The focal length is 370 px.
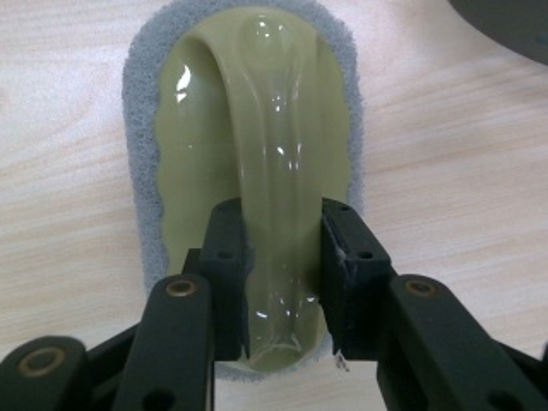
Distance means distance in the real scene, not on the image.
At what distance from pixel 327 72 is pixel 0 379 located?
0.332 feet

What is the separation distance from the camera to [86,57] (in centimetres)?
13.9

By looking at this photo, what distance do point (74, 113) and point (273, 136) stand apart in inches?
3.87

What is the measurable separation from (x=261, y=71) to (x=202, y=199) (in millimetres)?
41

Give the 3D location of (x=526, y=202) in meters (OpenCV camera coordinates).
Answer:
(0.117, -0.001, 0.182)

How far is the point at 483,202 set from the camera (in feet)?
0.587

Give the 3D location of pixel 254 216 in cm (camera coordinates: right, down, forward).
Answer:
(-0.5, 0.3, 9.2)

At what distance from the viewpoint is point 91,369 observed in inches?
2.40

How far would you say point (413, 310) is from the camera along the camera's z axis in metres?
0.067

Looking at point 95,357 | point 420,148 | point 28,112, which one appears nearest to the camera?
point 95,357

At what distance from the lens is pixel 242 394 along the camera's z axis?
183 mm

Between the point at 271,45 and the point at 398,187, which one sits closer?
the point at 271,45

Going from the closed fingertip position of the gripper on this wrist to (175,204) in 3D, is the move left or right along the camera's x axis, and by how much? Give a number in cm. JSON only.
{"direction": "left", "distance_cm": 3.1}

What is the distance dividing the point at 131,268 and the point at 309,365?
9.9 cm

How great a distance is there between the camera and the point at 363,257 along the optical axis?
0.081m

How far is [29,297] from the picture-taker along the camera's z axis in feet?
0.515

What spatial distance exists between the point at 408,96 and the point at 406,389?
0.126m

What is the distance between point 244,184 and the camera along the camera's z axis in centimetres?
9.0

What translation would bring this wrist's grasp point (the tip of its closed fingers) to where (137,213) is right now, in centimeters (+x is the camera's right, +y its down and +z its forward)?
(-5.9, -0.4, 4.1)

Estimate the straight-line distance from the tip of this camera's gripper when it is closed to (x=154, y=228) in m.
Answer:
0.066

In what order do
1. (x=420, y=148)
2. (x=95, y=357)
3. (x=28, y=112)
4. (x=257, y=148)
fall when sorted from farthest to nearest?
(x=420, y=148) > (x=28, y=112) > (x=257, y=148) > (x=95, y=357)

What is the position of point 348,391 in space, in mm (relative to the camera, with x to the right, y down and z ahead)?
(37, 94, 191)

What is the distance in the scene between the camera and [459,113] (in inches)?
6.59

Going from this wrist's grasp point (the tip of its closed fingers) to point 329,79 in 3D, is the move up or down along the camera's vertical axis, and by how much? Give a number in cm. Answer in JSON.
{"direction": "up", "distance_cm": 4.4}

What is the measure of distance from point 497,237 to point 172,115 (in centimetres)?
16.2

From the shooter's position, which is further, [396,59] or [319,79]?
[396,59]

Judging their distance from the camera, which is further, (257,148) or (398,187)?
(398,187)
